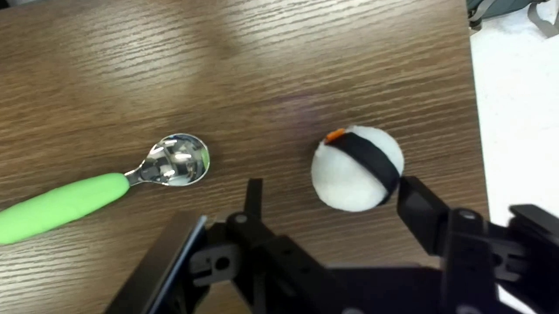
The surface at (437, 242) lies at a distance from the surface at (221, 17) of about 15.8 cm.
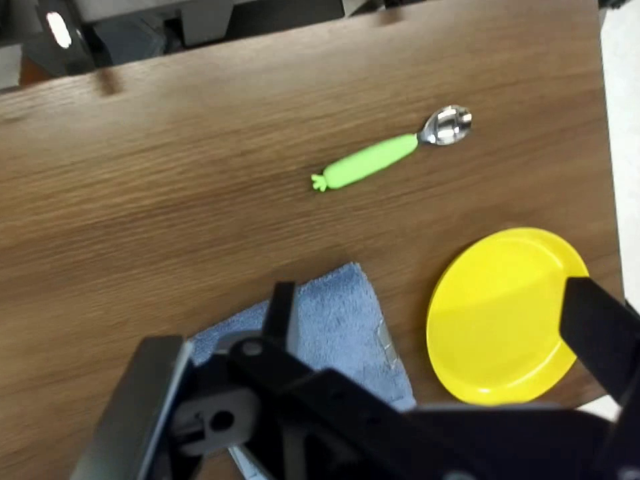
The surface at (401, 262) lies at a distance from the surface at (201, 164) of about 19.3 cm.
